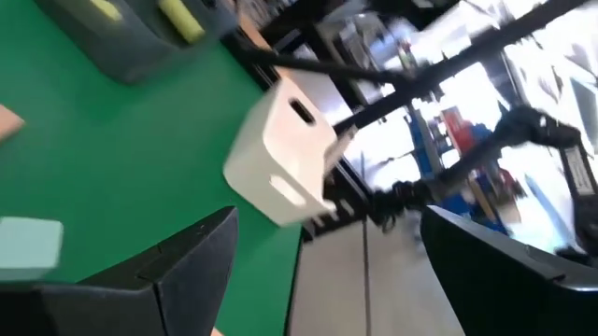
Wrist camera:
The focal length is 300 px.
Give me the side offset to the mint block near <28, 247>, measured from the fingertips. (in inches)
6.7 in to the left.
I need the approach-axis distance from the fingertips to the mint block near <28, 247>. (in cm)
5.2 cm.
